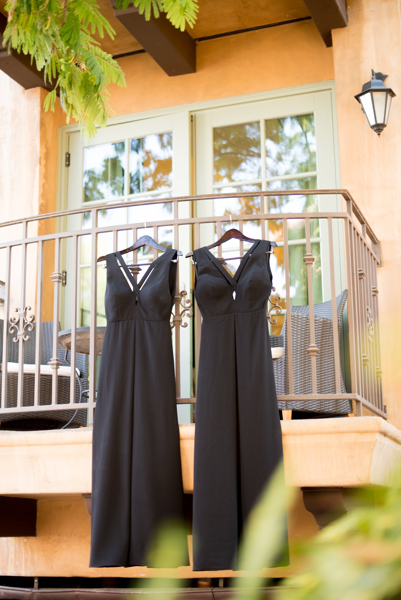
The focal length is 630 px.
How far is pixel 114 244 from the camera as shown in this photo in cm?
323

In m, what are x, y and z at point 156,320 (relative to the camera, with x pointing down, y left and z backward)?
(0.10, 0.20, -2.89)

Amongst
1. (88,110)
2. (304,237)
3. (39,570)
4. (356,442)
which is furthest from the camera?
(304,237)

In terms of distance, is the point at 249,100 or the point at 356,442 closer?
the point at 356,442

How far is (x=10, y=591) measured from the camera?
402 cm

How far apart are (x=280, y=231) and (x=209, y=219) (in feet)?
7.19

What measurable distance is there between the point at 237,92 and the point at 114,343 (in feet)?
10.7

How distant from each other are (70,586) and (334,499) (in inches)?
84.2

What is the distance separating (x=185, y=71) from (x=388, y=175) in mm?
2120

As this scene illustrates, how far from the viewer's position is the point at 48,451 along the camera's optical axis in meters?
3.00

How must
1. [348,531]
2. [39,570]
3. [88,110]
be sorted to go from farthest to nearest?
[39,570] > [88,110] > [348,531]

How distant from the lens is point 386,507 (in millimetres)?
411

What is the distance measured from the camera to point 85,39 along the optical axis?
10.1 feet

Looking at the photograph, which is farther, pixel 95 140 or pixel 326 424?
pixel 95 140

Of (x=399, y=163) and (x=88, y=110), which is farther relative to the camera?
(x=399, y=163)

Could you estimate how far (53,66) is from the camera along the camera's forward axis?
3117 mm

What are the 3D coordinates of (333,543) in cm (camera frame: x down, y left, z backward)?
(16, -8, -40)

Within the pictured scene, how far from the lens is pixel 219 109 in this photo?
5438 millimetres

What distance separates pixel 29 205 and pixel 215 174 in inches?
65.1

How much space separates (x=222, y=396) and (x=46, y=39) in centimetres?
188

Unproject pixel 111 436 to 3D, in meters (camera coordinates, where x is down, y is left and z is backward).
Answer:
(0.60, 0.39, -2.75)

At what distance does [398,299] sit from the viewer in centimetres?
421

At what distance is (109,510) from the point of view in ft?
8.80
